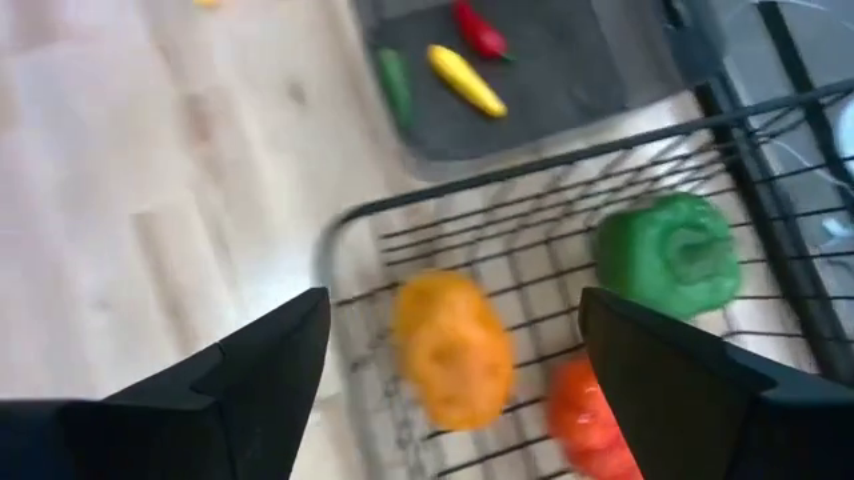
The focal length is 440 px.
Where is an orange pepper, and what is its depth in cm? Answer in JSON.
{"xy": [454, 350], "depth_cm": 22.8}
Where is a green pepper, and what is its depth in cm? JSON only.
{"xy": [667, 254], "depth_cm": 23.2}
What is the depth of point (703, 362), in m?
0.068
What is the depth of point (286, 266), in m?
0.285
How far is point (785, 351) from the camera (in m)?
0.309
